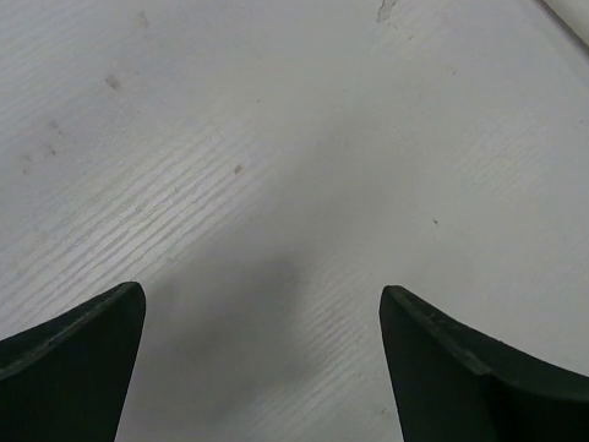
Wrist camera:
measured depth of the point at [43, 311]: 19 centimetres
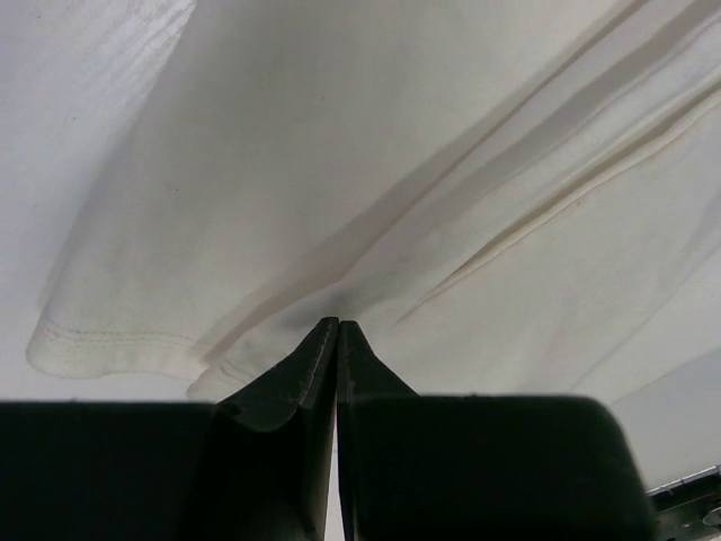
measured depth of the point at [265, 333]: 18 centimetres
